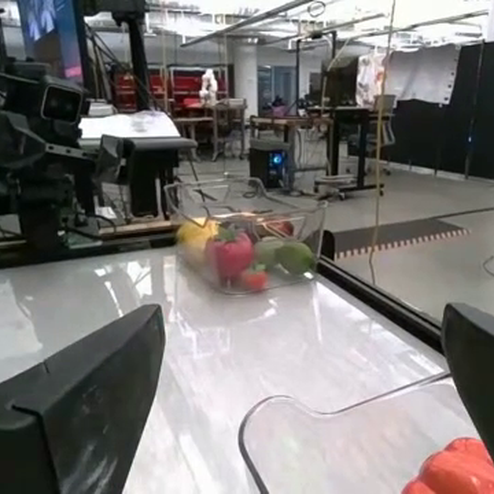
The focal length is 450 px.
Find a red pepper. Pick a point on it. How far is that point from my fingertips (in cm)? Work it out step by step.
Where the fingertips would meet: at (303, 326), depth ≈ 10.9 cm
Red pepper: at (227, 247), depth ≈ 57.2 cm
Forward = object depth − fingertip depth = 57.2 − 10.9 = 46.3 cm
Right of the fingertips ≈ -5.4 cm
Down from the fingertips ≈ -2.3 cm
Straight-line distance = √(forward² + right² + down²) = √(46.3² + (-5.4)² + (-2.3)²) = 46.7 cm
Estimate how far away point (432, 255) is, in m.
3.366
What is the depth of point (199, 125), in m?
5.265
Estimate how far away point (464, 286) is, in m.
2.838
